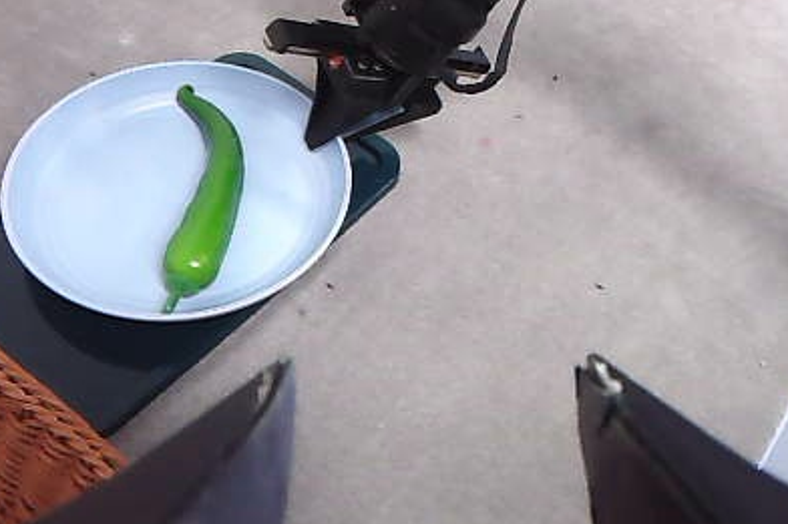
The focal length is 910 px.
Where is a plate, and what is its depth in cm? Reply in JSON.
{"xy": [105, 171], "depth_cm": 57.6}
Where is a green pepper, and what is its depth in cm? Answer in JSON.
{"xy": [198, 243], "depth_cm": 52.0}
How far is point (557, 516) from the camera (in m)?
0.472
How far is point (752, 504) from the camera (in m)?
0.088
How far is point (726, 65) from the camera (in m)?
0.707
